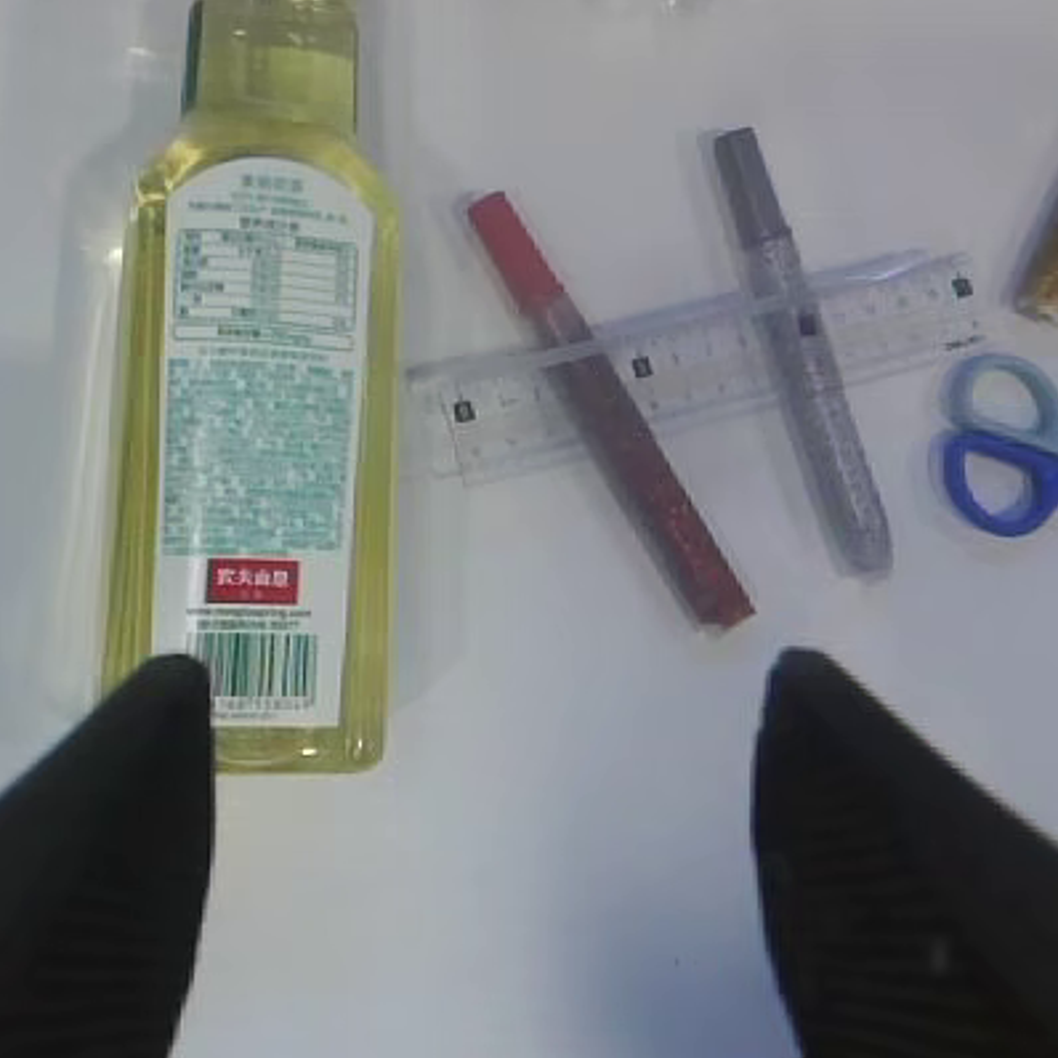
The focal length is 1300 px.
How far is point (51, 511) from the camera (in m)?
0.316
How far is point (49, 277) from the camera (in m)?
0.327
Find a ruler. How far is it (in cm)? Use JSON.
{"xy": [490, 416], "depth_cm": 33.3}
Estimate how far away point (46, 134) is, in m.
0.333
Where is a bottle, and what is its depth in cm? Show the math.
Position in the image: (259, 301)
Opposite edges: (123, 317), (394, 328)
Apparent span = √((394 − 123)² + (328 − 317)²) = 271 px
True span ≈ 5.8 cm
Depth = focal length × true span ÷ apparent span = 1300 × 5.8 ÷ 271 = 27.8 cm
